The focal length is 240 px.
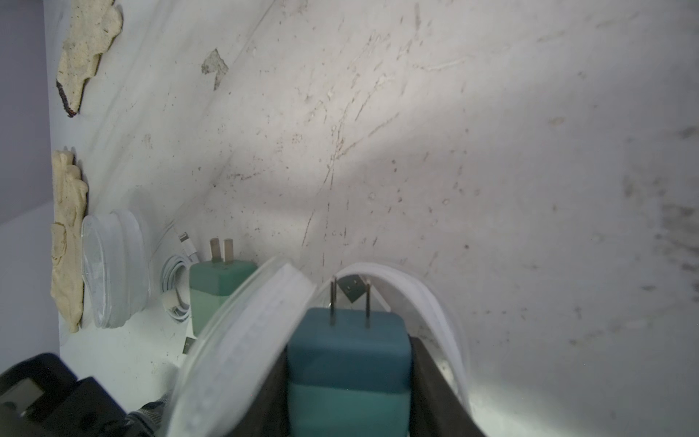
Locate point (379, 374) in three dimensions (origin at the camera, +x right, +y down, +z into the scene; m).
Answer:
(0.011, 0.047, 0.077)

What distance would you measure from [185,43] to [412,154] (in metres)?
0.22

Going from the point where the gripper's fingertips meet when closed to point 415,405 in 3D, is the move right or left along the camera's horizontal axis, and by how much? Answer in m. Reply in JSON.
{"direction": "right", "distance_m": 0.022}

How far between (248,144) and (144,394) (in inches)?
11.61

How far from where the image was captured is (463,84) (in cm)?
10.1

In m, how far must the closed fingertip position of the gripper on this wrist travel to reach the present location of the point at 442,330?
0.04

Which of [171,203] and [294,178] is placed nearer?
[294,178]

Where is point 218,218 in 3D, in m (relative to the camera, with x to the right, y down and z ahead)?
(-0.097, 0.004, 0.189)

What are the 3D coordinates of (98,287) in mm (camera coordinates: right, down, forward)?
(-229, 64, 227)

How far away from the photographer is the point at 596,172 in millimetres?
81

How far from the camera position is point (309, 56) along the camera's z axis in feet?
0.46

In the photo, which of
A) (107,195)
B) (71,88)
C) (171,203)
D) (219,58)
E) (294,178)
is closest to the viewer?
(294,178)

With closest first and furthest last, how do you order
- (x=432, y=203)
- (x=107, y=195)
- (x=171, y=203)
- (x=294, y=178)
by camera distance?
1. (x=432, y=203)
2. (x=294, y=178)
3. (x=171, y=203)
4. (x=107, y=195)

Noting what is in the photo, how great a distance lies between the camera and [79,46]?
0.33 meters

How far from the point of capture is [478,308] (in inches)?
3.95

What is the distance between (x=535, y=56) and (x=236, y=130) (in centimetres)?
17.0

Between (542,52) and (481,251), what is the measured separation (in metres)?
0.07

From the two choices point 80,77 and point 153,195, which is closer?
point 153,195

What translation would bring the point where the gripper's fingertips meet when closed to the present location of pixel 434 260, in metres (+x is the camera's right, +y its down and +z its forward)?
(0.039, -0.031, 0.013)

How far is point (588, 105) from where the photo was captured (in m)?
0.08

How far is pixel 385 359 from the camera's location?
0.251 ft

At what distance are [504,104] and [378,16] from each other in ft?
0.23

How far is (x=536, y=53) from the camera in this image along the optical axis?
88 mm

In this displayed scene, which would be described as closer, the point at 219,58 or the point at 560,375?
the point at 560,375

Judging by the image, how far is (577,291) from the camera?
85mm

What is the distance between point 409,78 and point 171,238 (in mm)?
237

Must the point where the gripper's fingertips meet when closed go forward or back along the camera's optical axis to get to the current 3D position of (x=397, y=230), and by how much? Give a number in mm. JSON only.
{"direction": "forward", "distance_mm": 22}
